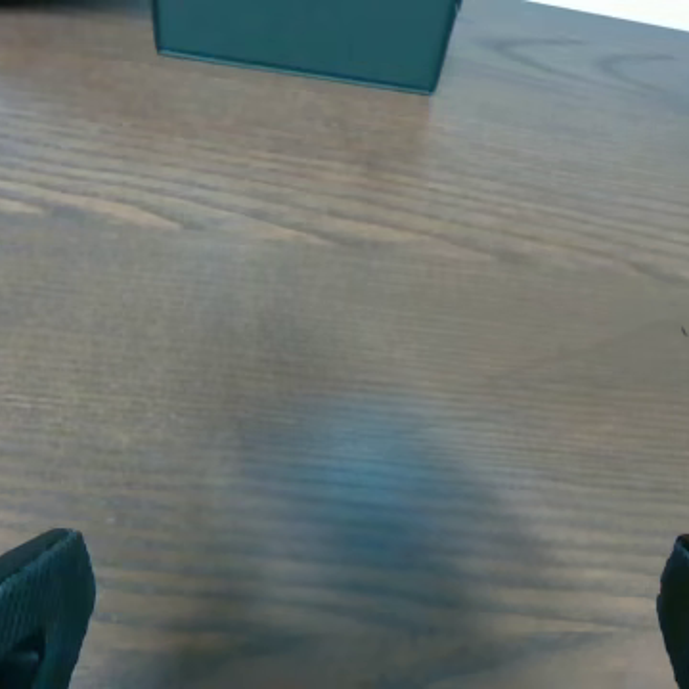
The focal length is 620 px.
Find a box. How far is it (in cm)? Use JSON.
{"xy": [360, 41], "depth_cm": 38.9}
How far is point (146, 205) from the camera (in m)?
0.30
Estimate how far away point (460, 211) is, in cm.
34.6
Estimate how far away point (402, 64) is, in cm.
40.3
